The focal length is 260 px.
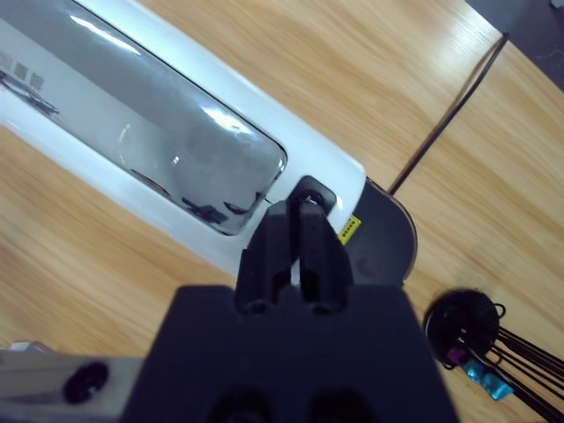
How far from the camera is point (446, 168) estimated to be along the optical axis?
349 mm

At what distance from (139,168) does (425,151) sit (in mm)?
338

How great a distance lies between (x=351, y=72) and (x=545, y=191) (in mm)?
322

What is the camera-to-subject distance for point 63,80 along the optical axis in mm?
111

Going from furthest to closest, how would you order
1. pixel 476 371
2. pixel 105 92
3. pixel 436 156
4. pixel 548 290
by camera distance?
pixel 548 290, pixel 436 156, pixel 476 371, pixel 105 92

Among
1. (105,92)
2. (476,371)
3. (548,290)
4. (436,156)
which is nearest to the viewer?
(105,92)

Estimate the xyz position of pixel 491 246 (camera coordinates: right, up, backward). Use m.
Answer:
(0.282, -0.031, -0.364)

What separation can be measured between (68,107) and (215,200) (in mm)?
76

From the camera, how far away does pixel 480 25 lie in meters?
0.336

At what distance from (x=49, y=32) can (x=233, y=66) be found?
0.240 m

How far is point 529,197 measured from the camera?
36.1cm

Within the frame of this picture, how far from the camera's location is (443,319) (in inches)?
14.03

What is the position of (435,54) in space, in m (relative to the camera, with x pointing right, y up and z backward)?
(0.190, 0.220, -0.335)

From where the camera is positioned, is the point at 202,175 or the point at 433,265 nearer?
the point at 202,175

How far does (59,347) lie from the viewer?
1.097 ft

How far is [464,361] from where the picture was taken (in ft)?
1.035

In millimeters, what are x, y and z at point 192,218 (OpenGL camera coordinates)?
(-46, 2, -123)

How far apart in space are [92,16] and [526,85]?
0.483 meters

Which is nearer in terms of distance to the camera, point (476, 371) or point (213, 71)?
point (213, 71)

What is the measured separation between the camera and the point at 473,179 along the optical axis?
0.353m

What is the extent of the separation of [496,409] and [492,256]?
24.1 centimetres

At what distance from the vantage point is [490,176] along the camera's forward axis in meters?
0.354

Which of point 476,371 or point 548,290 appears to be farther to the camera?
point 548,290
